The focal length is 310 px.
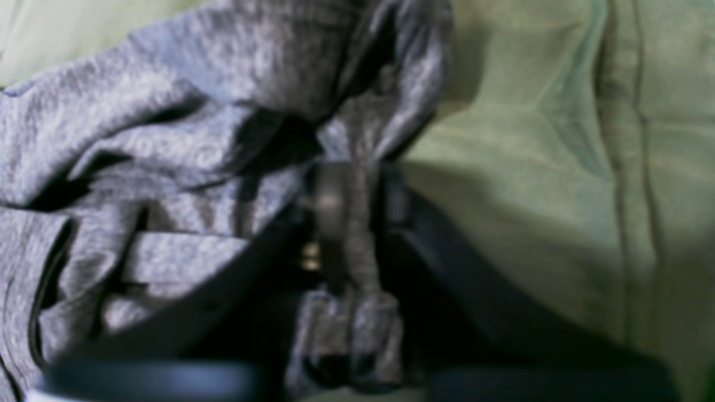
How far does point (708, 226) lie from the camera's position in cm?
9.7

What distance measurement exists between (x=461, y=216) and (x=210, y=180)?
9.3 cm

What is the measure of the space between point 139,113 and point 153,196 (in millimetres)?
34

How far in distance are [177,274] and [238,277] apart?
0.068 meters

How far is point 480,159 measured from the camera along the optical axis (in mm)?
110

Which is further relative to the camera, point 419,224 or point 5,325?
point 5,325

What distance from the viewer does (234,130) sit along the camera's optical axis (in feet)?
0.316

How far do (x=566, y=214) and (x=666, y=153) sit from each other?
0.037 meters

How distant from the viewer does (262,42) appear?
77 millimetres

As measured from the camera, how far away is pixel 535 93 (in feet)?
0.355

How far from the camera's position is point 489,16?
0.352ft

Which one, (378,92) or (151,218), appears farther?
(151,218)

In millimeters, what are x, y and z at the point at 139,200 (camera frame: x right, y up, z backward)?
(-90, 0, -125)

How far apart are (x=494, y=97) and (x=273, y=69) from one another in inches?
3.08

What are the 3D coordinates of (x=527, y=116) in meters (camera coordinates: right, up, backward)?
(0.060, 0.030, -0.109)

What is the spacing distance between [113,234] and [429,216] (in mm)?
119

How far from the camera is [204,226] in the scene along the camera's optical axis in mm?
120

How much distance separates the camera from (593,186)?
0.339 feet

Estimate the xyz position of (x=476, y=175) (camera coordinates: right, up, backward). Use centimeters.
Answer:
(4.3, 1.0, -11.1)

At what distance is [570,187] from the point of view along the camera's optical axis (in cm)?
10.5

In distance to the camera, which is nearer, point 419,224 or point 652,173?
point 419,224
